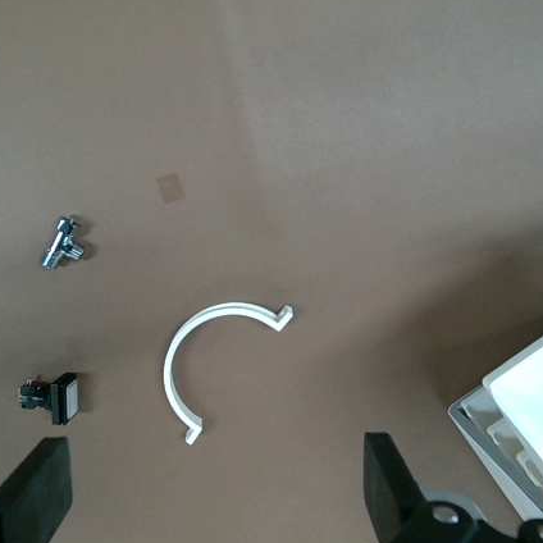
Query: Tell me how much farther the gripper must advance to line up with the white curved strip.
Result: roughly 15.7 inches
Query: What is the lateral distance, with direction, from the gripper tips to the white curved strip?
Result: right: 1.5 inches
